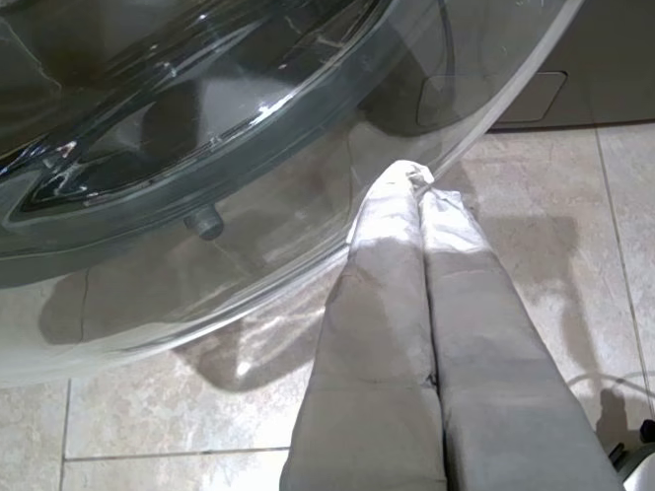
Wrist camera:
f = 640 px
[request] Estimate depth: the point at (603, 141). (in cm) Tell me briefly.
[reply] Looking through the camera, the point at (603, 141) is about 85.3 centimetres away.
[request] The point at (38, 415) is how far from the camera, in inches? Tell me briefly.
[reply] The distance from the camera to the point at (38, 415) is 30.7 inches.
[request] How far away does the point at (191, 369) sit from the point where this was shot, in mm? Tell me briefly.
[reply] The range from the camera to the point at (191, 369) is 783 millimetres.
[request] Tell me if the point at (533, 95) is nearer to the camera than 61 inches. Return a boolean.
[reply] true
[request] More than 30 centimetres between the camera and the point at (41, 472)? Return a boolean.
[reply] true
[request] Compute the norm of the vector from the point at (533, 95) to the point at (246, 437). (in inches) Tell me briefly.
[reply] Measured in 3D, the distance from the point at (533, 95) to the point at (246, 437) is 20.7 inches.
